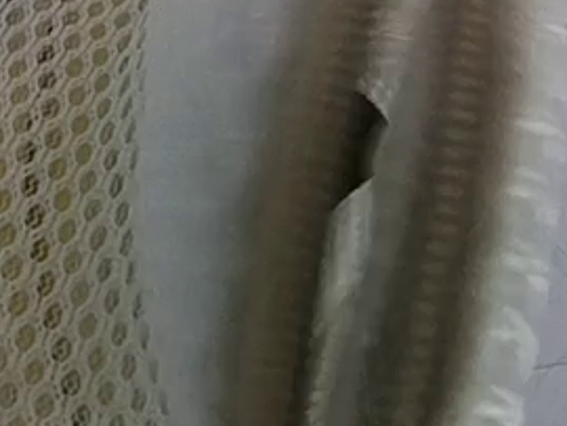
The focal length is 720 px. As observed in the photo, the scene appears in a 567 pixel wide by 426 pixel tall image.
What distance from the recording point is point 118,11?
99mm

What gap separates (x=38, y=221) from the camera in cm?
9.7

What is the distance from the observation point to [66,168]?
0.097m

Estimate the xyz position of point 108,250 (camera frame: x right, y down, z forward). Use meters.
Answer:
(-0.023, 0.005, 0.094)

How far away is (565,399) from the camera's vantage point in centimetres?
69.0

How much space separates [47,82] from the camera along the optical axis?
3.94 inches

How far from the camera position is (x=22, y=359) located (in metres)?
0.095

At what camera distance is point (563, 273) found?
687 mm

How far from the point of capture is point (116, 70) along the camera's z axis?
98 mm

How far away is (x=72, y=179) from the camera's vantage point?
0.317 ft

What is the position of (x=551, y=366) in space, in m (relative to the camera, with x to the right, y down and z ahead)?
(0.277, 0.157, 0.695)

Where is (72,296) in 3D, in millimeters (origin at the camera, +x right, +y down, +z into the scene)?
(-29, 11, 94)
